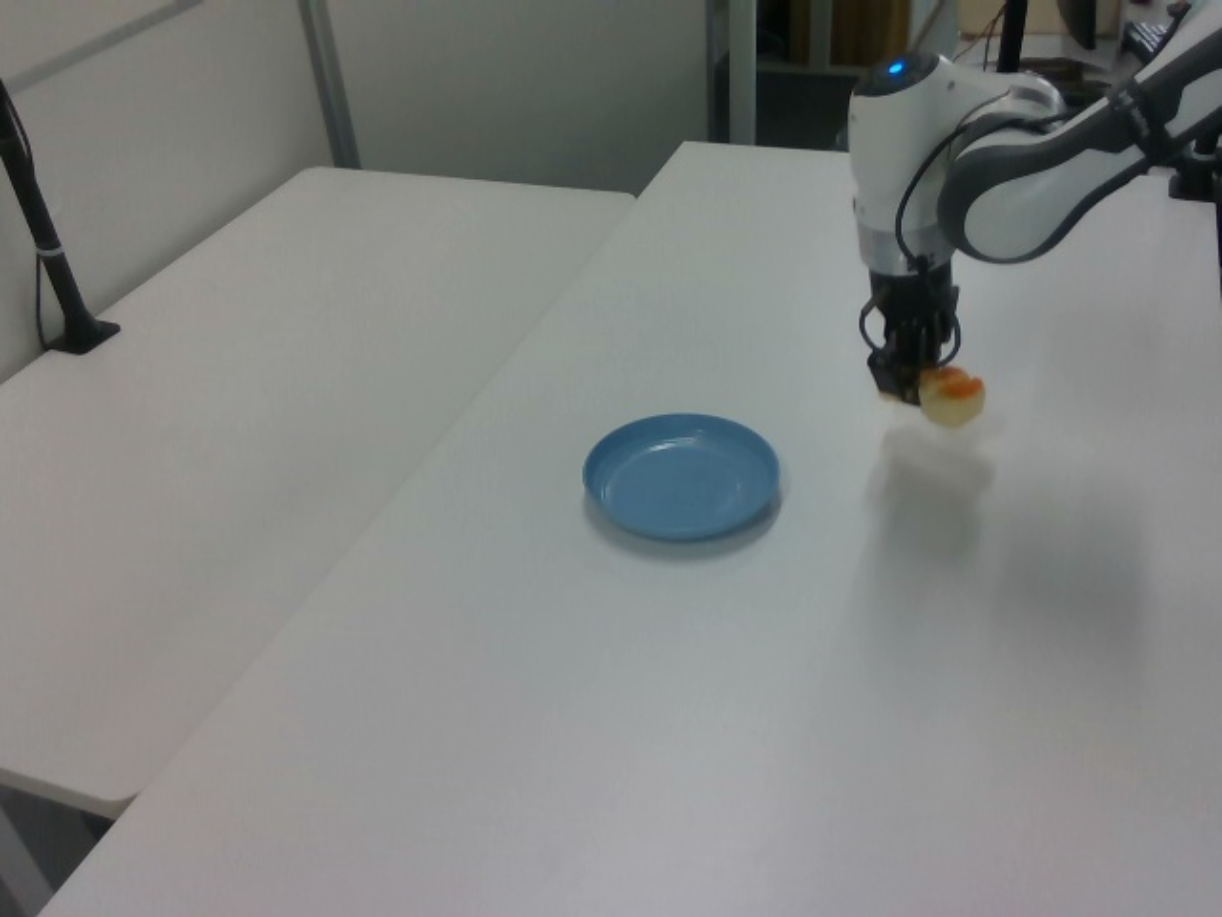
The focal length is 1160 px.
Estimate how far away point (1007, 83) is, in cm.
95.6
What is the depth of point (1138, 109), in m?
0.83
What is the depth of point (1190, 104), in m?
0.82
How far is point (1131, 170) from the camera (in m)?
0.86
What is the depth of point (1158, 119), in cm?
83.4
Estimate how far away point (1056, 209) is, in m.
0.88
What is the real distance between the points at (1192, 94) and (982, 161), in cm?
14.7
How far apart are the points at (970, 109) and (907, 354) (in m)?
0.26
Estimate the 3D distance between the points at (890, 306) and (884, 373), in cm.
7.1
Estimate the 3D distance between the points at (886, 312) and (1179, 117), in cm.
32.4
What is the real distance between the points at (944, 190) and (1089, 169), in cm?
10.9
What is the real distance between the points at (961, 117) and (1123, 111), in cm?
15.1
